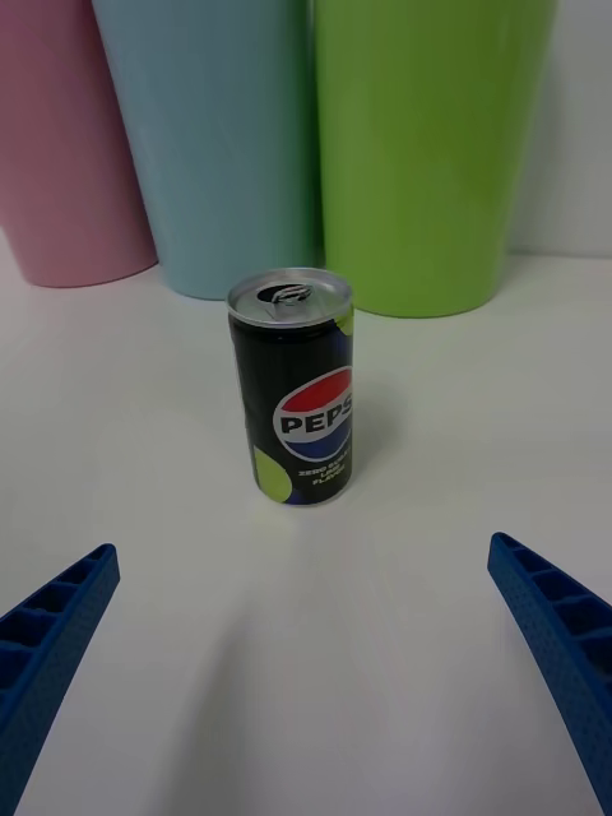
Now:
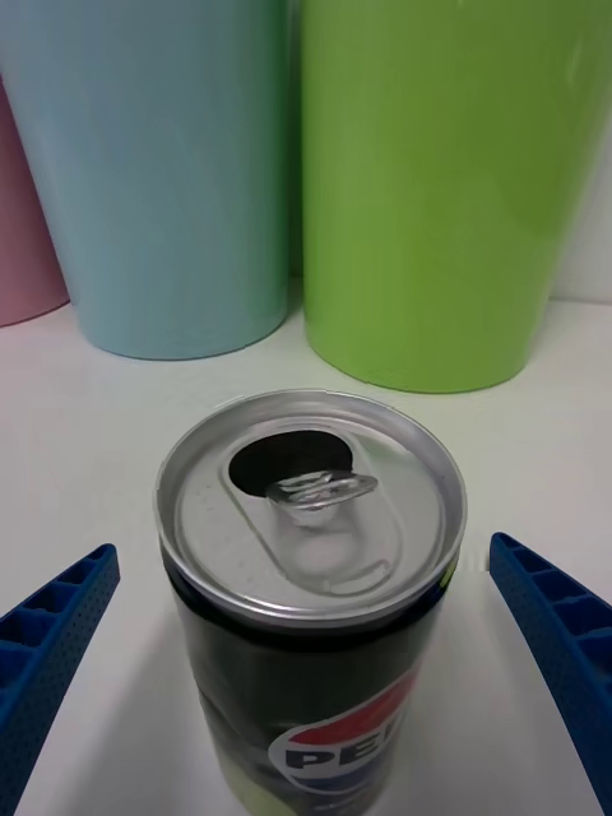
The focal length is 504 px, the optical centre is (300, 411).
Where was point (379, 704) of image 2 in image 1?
[318, 388]
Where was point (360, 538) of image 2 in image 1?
[306, 310]
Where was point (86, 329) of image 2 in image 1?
[170, 280]
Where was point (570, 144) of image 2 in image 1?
[491, 137]
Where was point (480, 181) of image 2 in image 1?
[430, 164]
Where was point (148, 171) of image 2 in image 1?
[215, 166]
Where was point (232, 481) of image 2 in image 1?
[258, 298]
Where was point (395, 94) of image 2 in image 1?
[371, 111]
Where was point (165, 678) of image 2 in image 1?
[227, 451]
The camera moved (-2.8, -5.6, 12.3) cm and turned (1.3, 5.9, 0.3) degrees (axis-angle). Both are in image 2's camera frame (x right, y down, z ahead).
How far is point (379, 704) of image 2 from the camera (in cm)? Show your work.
Match in image 1: (318, 388)
Lens distortion: small
Corrected for the turn = (318, 388) rotated by (-1.3, -5.9, -0.3) degrees = (266, 399)
Disparity in y = 399 − 704 = -305 px
Pixels from centre = 399 − 411 = -12 px
Depth = (focal length × move down − pixels from centre × move ahead) ÷ disparity = (504 × (-5.6) − (-12) × 12.3) ÷ (-305) = (-2822.4 − (-147.6)) ÷ (-305) = -2674.8 ÷ (-305) = 8.8 cm
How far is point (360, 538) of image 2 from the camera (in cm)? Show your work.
Match in image 1: (306, 310)
Lens distortion: small
Corrected for the turn = (306, 310) rotated by (-1.3, -5.9, -0.3) degrees = (254, 322)
Disparity in y = 322 − 538 = -216 px
Pixels from centre = 322 − 411 = -89 px
Depth = (focal length × move down − pixels from centre × move ahead) ÷ disparity = (504 × (-5.6) − (-89) × 12.3) ÷ (-216) = (-2822.4 − (-1094.7)) ÷ (-216) = -1727.7 ÷ (-216) = 8.0 cm
